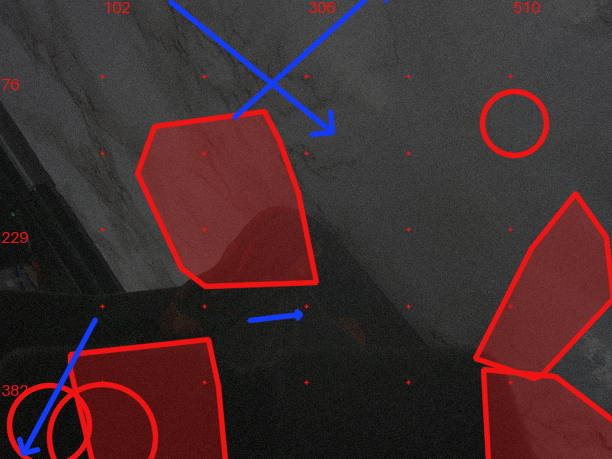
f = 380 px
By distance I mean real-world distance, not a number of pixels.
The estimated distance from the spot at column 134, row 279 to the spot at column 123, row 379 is 26 centimeters.
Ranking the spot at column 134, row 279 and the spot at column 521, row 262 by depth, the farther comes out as the spot at column 134, row 279.
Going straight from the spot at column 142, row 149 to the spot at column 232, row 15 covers 10 centimeters.
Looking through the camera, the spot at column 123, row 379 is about 3 centimeters away.
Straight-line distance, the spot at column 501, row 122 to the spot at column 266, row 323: 9 centimeters.
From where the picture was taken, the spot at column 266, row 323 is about 9 centimeters away.
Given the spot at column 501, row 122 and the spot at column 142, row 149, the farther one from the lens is the spot at column 142, row 149.
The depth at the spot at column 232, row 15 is 15 centimeters.
